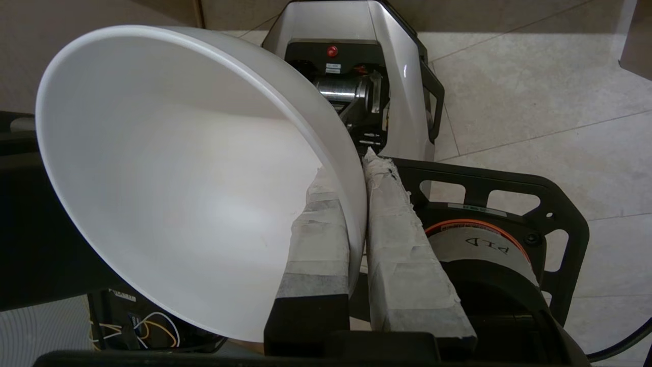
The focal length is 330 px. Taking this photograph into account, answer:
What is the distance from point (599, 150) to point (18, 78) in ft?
5.073

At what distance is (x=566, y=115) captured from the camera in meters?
0.968

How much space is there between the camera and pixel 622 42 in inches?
33.28

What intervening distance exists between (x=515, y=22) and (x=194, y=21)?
41.07 inches

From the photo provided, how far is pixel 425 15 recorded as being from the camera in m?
0.970

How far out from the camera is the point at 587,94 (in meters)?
0.926

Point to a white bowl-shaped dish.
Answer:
(178, 178)

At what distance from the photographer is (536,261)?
0.254 metres

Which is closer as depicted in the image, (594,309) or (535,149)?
(535,149)

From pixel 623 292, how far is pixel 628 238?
0.243 m

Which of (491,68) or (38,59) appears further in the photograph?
(491,68)

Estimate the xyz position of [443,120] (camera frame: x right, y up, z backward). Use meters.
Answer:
(0.384, 0.220, -1.100)

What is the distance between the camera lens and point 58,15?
0.770 meters

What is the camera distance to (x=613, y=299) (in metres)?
1.196

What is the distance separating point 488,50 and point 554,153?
39.3cm

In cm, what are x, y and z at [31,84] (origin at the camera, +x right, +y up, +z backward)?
(-69.4, 23.4, -74.8)

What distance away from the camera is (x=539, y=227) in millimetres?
254
